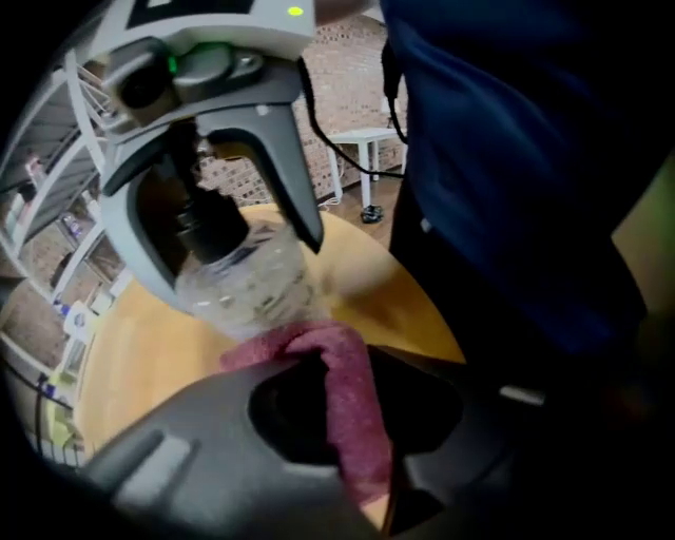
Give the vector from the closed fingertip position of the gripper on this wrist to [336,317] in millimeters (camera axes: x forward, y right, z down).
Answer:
(53, -15, -1)

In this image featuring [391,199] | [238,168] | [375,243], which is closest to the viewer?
[375,243]

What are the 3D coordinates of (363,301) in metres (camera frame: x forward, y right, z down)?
(0.170, 0.022, 0.036)

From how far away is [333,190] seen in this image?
1828 mm

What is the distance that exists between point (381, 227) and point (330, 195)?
0.844 meters

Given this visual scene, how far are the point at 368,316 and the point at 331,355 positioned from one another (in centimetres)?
8.8

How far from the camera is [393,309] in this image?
159mm

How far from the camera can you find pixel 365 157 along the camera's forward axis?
1.167 meters

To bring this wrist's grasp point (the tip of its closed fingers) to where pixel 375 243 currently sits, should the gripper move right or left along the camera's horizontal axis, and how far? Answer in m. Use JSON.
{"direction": "right", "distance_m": 0.039}

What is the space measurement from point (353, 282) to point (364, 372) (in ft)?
0.402

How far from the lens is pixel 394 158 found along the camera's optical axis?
2.064 meters

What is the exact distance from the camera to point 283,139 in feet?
0.203

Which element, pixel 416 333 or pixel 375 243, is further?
pixel 375 243

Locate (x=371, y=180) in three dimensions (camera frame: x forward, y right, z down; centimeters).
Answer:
(205.8, 39.7, -124.0)

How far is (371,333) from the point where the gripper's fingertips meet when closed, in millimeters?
43

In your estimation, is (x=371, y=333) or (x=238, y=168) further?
(x=238, y=168)

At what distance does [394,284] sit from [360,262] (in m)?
0.054

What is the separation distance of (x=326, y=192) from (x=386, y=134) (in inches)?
36.14

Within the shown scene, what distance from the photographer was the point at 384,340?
141 millimetres

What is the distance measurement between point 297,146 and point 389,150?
254.7 centimetres

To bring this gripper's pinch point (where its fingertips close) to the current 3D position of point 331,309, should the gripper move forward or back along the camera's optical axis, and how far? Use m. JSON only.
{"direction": "forward", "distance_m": 0.059}

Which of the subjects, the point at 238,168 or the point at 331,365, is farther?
the point at 238,168

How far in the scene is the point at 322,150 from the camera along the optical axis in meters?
1.431

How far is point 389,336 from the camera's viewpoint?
14.2 cm

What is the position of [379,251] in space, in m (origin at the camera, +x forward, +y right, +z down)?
(0.213, 0.049, -0.023)

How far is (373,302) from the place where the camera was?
0.168m

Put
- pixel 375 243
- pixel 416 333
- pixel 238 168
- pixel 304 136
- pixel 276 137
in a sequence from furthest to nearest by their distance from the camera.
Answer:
pixel 304 136 > pixel 238 168 > pixel 375 243 > pixel 416 333 > pixel 276 137
